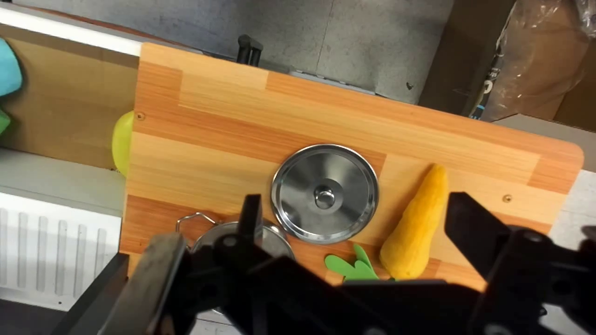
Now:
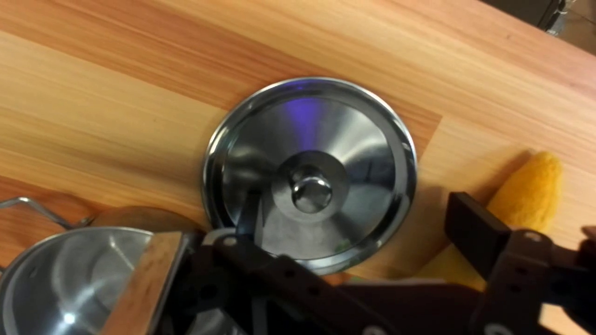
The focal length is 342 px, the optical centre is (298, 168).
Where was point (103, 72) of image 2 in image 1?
[224, 153]
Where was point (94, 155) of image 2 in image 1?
[220, 191]
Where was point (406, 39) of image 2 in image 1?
[361, 121]
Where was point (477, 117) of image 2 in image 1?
[404, 153]
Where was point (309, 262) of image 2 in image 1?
[329, 235]
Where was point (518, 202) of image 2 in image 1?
[427, 193]
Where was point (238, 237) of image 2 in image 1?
on the gripper
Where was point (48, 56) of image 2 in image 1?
[200, 149]
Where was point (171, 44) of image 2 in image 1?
[253, 137]
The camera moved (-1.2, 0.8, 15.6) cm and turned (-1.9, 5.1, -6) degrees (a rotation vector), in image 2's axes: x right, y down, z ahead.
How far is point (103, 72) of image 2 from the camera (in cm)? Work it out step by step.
Match in image 1: (224, 153)
Lens distortion: small
With the camera's turn undone = (224, 153) rotated by (1.9, -5.1, 6) degrees = (194, 132)
Disparity in x = 194 − 103 = 91 px
Pixels from centre = 194 − 298 = -104 px
Depth = (focal length × move right − pixels from centre × move ahead) ÷ disparity = (342 × (-1.2) − (-104) × 15.6) ÷ 91 = (-410.4 − (-1622.4)) ÷ 91 = 1212 ÷ 91 = 13.3 cm
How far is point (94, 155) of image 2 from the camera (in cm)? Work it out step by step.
Match in image 1: (220, 191)
Lens distortion: small
With the camera's turn undone = (220, 191) rotated by (1.9, -5.1, 6) degrees = (186, 170)
Disparity in x = 186 − 94 = 92 px
Pixels from centre = 186 − 298 = -112 px
Depth = (focal length × move right − pixels from centre × move ahead) ÷ disparity = (342 × (-1.2) − (-112) × 15.6) ÷ 92 = (-410.4 − (-1747.2)) ÷ 92 = 1336.8 ÷ 92 = 14.5 cm
